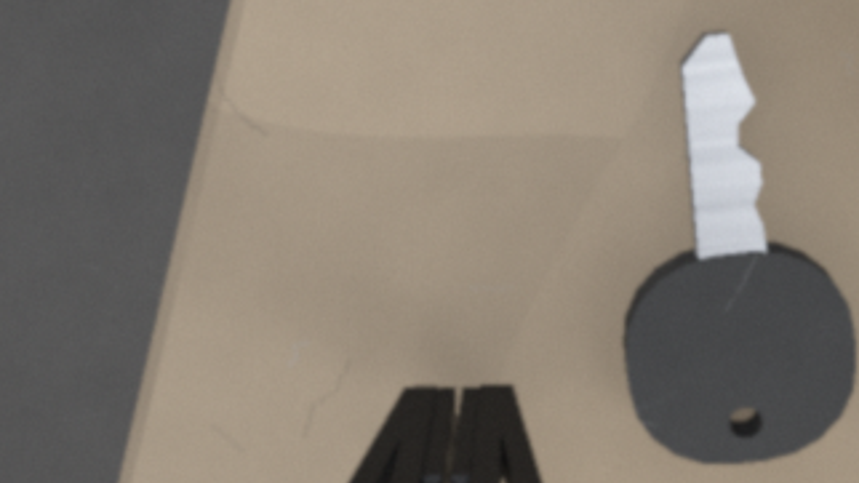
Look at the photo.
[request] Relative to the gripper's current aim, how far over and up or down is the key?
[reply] Needs 0.031 metres to the right and 0.012 metres up to point at the key.
